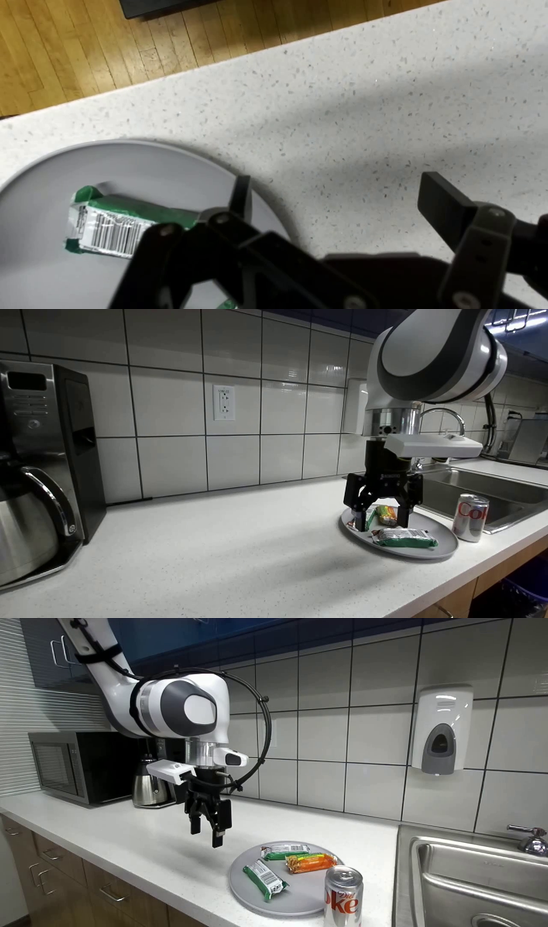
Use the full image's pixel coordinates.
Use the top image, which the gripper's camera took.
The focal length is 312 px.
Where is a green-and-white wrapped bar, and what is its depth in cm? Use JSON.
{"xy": [117, 232], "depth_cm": 22.9}
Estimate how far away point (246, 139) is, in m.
0.240
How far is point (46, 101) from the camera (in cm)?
109.7
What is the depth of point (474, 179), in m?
0.252
